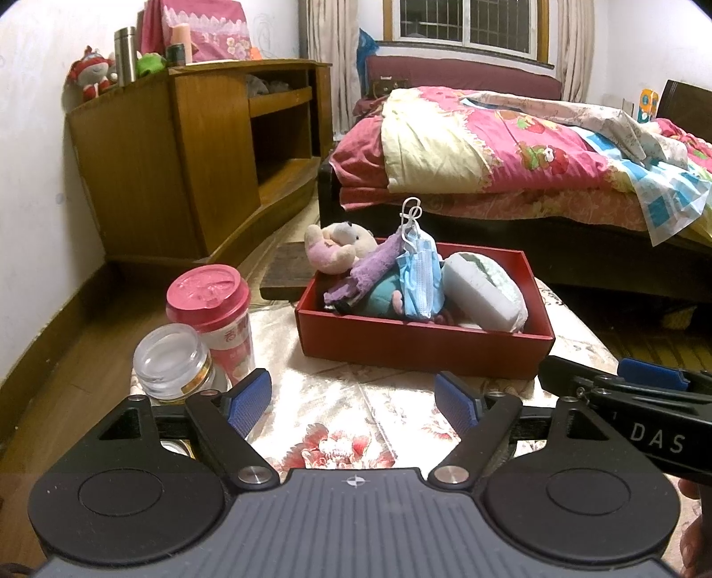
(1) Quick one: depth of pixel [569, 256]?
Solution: ~59.9 centimeters
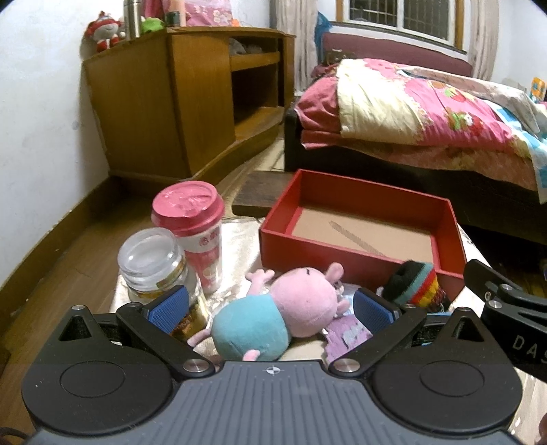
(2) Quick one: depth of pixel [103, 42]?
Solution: ~59.6 centimeters
